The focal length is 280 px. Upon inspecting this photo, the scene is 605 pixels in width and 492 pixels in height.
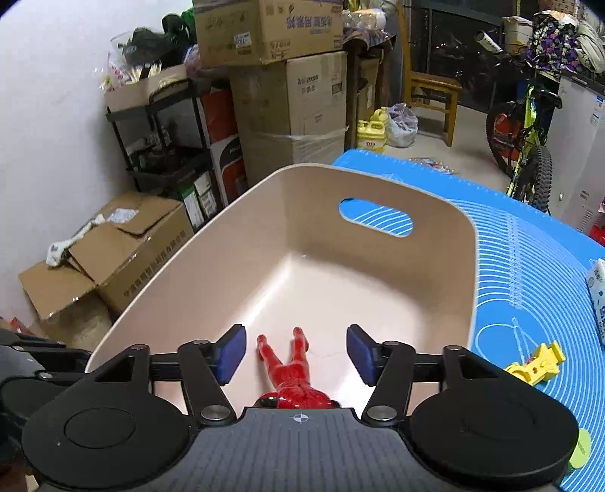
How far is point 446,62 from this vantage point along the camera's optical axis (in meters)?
2.027

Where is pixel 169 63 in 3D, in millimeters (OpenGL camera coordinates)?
(-481, 736, -746)

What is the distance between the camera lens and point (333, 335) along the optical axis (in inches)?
10.87

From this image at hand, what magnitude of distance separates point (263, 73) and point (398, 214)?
644 mm

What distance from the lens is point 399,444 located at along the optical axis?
4.7 cm

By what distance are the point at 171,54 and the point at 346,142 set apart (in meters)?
0.835

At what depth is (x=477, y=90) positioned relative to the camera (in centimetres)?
208.8

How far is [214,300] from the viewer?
0.823ft

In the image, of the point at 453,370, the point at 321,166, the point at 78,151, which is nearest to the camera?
the point at 453,370

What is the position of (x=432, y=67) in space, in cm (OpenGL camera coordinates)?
(134.0, 202.9, -213.2)

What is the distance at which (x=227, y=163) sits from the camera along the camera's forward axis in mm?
1021

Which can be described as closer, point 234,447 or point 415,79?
point 234,447

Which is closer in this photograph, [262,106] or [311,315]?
[311,315]

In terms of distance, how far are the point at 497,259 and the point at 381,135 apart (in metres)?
1.143

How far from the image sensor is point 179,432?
4.7cm

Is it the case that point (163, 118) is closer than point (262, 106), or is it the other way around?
point (262, 106)

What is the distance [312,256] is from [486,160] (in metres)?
1.782

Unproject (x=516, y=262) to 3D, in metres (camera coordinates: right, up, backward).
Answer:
(0.314, 0.006, -0.324)

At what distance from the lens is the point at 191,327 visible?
0.229 m

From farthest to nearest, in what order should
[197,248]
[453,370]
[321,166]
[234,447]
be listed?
[321,166] → [197,248] → [453,370] → [234,447]

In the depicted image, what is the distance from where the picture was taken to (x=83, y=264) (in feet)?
2.108

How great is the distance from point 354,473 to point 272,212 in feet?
0.876

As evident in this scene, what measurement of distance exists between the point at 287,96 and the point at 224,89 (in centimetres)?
27.6
